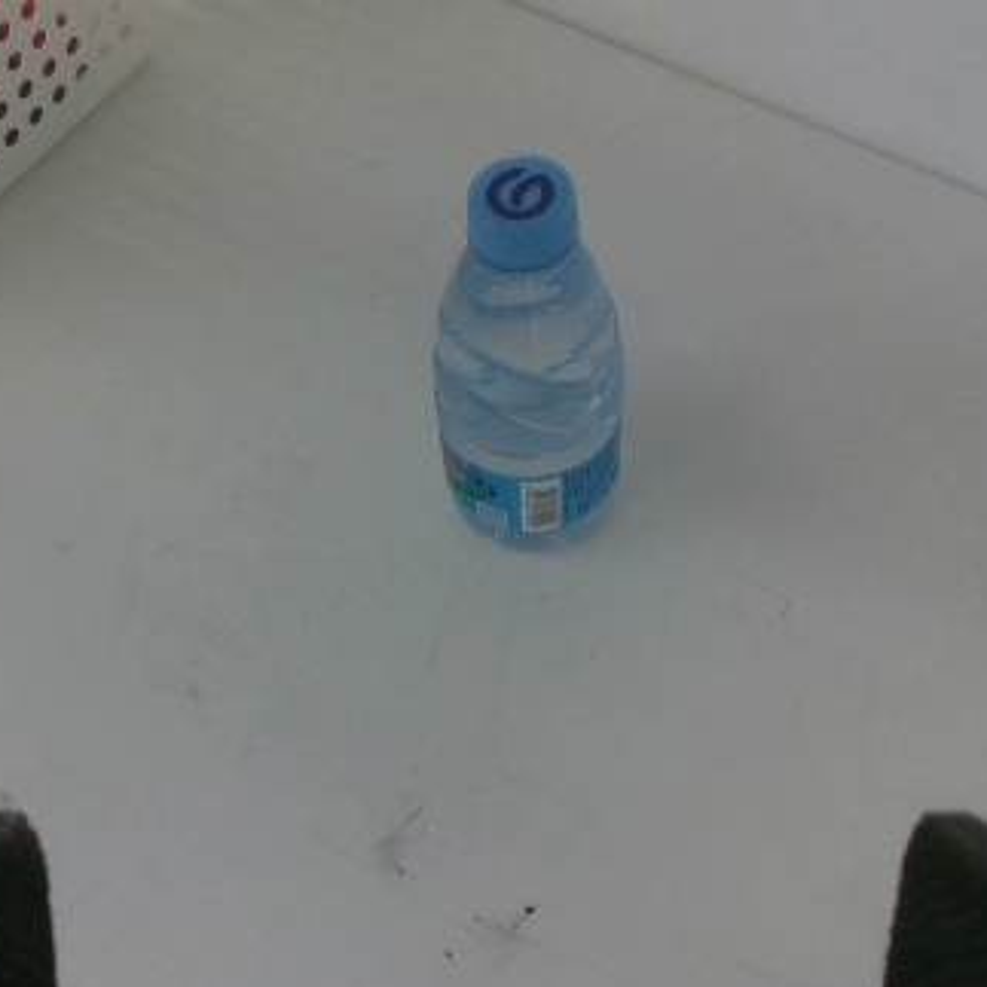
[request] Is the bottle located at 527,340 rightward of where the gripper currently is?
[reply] yes
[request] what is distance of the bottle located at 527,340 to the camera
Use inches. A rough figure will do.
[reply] 17 inches
